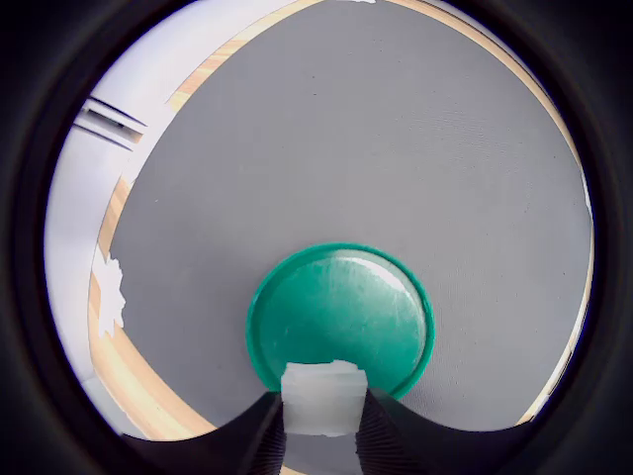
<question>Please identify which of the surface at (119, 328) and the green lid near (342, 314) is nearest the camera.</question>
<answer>green lid near (342, 314)</answer>
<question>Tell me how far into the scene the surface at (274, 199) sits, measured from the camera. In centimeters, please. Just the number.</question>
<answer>13.1</answer>
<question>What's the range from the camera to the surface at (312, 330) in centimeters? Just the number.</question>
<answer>12.0</answer>
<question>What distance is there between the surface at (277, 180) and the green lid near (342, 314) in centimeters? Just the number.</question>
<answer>6.9</answer>
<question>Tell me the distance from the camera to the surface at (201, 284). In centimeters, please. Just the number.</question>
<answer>13.4</answer>
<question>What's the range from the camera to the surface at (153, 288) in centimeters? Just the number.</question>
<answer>13.9</answer>
